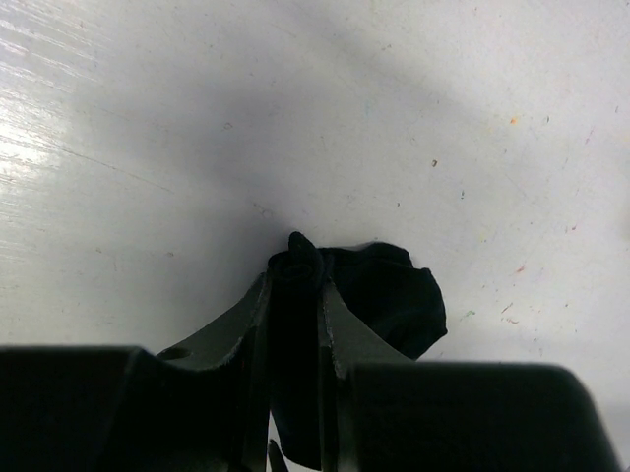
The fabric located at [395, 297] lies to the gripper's right.
